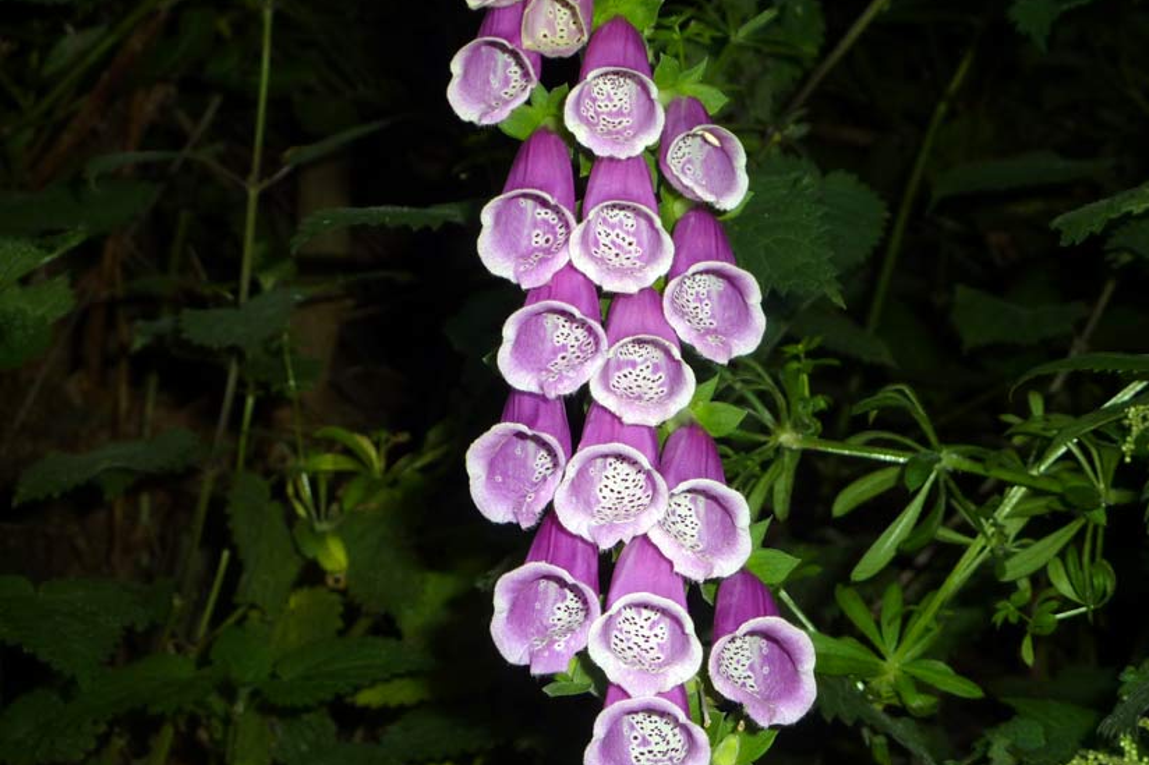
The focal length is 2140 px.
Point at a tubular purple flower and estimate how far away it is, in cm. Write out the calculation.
Position in the image: (548, 601)
Endpoints: (529, 669), (571, 534)
Apparent span = sqrt((571 - 529)^2 + (669 - 534)^2) = 141 px
True span ≈ 3.9 cm
Distance from the camera = focal length * true span / apparent span = 2140 * 3.9 / 141 = 59.2 cm
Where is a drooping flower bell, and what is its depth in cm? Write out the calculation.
Position in the image: (646, 624)
Endpoints: (640, 538), (650, 693)
Apparent span = sqrt((650 - 640)^2 + (693 - 538)^2) = 155 px
True span ≈ 4.1 cm
Distance from the camera = focal length * true span / apparent span = 2140 * 4.1 / 155 = 56.6 cm
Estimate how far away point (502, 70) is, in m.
0.610
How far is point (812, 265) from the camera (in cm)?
68.4
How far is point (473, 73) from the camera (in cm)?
60.7
